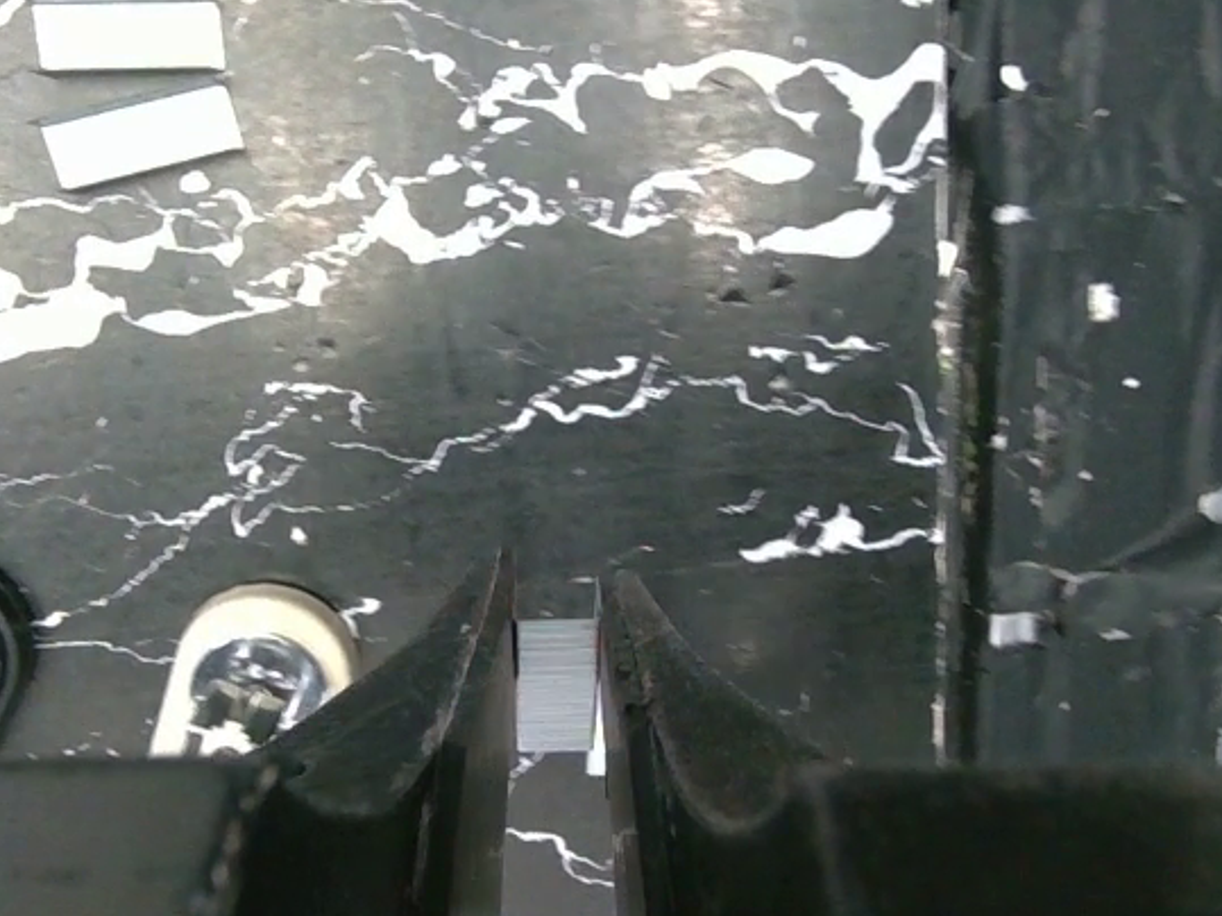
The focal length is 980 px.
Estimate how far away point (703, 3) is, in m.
0.183
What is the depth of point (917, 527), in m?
0.214
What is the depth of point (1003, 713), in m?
0.233
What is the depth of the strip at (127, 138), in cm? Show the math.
Actual span: about 3.5 cm
Endpoints: (50, 157), (235, 112)
Span in the image = sqrt((235 - 50)^2 + (157 - 112)^2) = 190 px
Depth = focal length * actual span / span in the image = 980 * 3.5 / 190 = 18.1 cm
